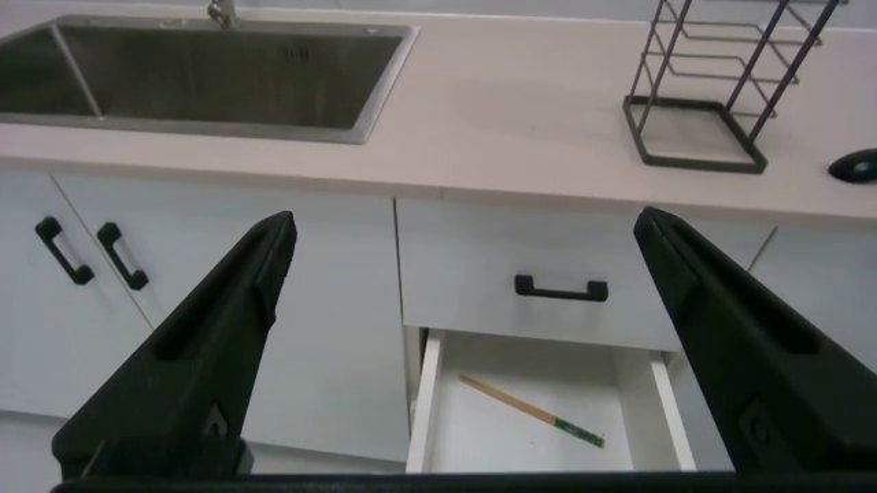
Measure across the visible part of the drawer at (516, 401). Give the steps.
Actual size ≈ 32.4 cm
Edges: (417, 401), (674, 401)
Size in pixels = 674 - 417 = 257 px
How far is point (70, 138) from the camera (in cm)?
48.5
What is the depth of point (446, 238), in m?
0.478
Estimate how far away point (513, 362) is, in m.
0.744
